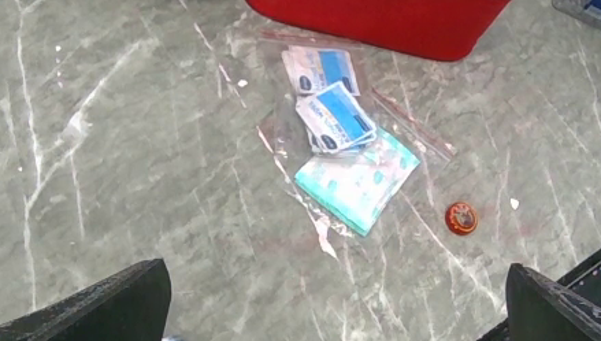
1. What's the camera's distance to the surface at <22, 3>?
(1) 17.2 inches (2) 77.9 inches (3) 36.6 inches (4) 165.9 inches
1
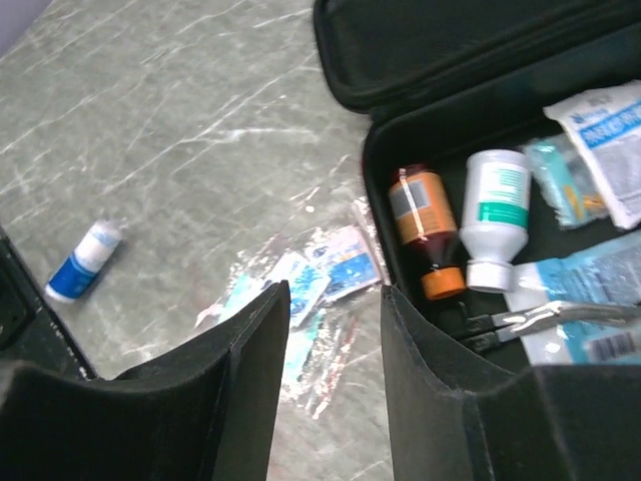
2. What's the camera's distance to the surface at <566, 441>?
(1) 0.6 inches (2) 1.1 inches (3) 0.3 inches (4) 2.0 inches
2
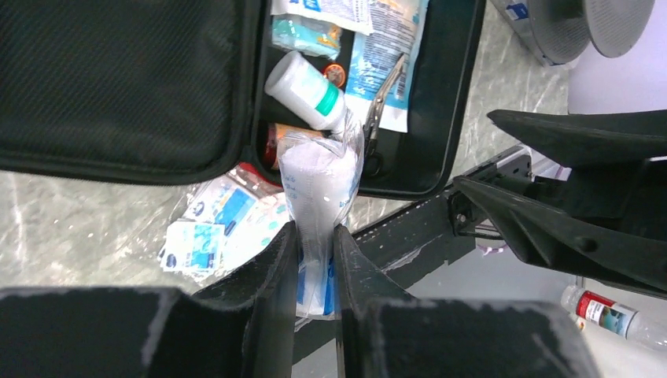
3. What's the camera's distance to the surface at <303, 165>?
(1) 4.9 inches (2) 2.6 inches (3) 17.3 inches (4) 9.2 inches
1
